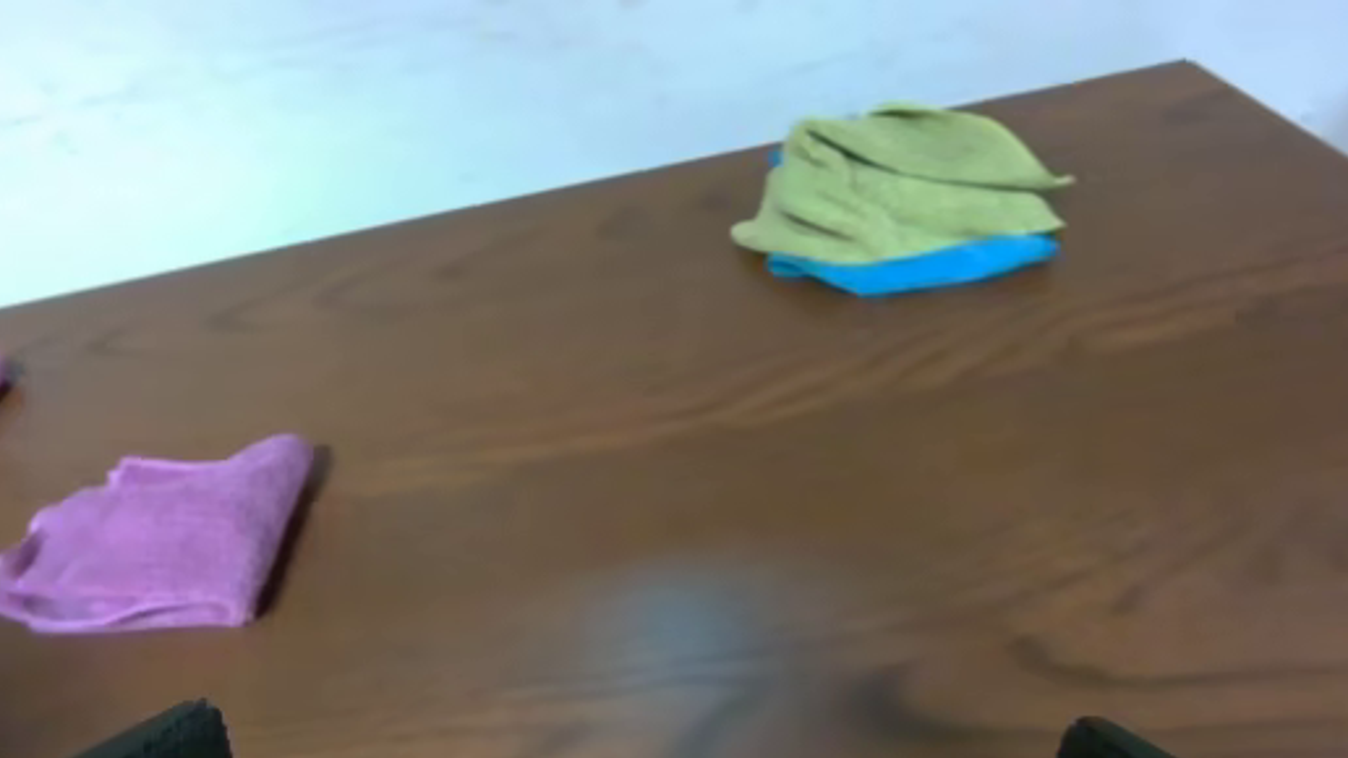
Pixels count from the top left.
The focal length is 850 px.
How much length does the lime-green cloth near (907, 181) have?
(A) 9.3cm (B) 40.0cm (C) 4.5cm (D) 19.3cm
(D)
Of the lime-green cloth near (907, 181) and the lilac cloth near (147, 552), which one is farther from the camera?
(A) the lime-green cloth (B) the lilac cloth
(A)
